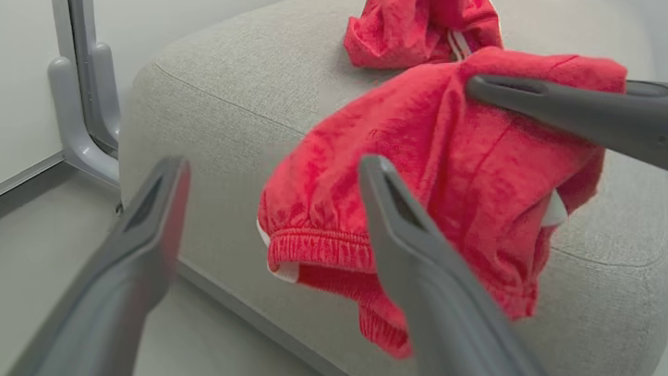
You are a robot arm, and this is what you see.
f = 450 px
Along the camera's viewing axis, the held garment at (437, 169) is 19.1 centimeters out.
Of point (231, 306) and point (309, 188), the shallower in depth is point (309, 188).
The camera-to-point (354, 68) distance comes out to 44.9 centimeters.
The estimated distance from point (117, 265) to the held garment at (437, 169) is 14.2 centimeters.
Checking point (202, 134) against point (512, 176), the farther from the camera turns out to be point (202, 134).
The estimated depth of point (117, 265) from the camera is 7.4 centimeters.
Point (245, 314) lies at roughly 55.0 centimeters from the camera.
